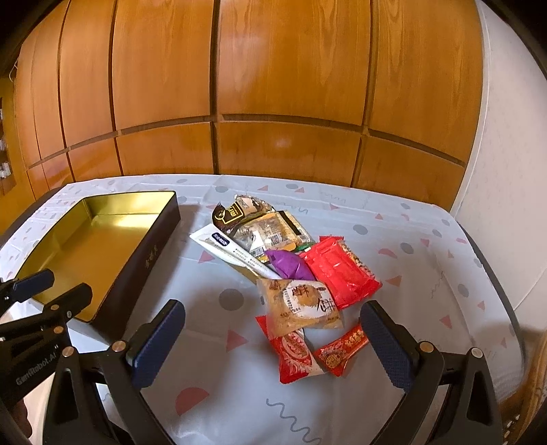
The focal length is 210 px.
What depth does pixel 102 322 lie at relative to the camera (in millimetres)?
150

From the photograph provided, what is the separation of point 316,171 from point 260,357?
1.563ft

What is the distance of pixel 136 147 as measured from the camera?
53.2 cm

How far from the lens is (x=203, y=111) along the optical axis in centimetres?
46.1

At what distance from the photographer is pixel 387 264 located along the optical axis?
0.311 metres

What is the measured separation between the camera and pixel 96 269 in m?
0.255

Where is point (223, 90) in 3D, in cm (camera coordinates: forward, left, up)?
(42.4, 12.3, 37.2)

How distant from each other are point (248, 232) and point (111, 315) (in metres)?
0.229

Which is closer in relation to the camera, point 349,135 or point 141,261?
point 141,261

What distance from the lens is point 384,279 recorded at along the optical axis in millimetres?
284

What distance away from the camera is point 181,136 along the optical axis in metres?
0.507

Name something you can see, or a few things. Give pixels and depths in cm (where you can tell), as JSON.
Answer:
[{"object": "purple sweet", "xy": [289, 265], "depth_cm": 26.0}, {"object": "white wall", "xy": [505, 171]}, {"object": "dark packet", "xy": [231, 214], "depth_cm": 34.7}, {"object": "white sachet", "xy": [218, 242], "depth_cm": 29.5}, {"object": "round pastry packet", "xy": [301, 305], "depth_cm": 22.0}, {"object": "big red packet", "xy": [342, 271], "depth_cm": 26.6}]

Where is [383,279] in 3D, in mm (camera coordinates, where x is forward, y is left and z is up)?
(285, -170, -61)

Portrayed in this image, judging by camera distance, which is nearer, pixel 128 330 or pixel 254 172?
pixel 128 330

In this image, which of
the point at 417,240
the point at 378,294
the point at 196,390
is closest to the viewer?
the point at 196,390

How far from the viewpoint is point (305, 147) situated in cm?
50.1

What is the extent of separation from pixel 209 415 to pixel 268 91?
592mm

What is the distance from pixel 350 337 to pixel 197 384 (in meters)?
0.166
